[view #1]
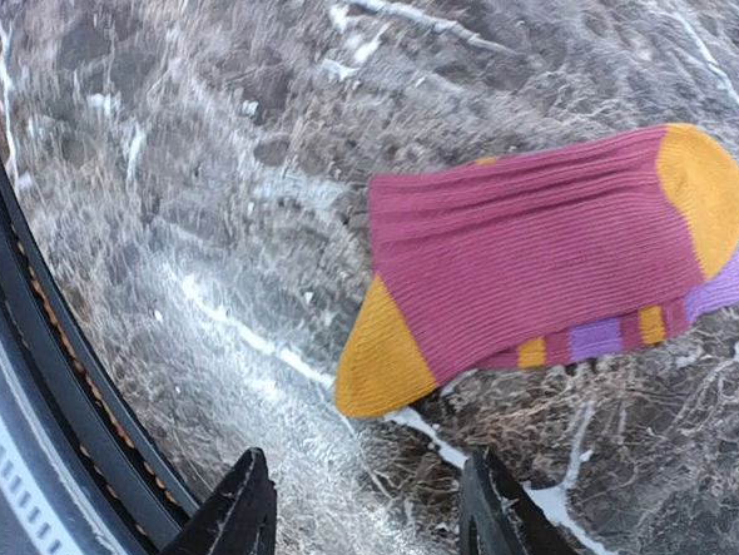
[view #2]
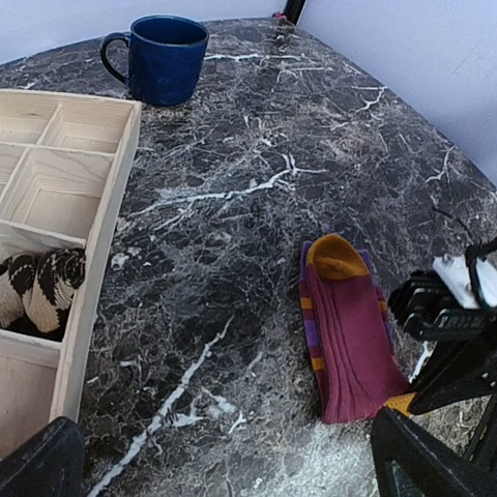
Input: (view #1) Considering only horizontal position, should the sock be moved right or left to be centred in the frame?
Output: left
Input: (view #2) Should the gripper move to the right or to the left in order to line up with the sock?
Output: right
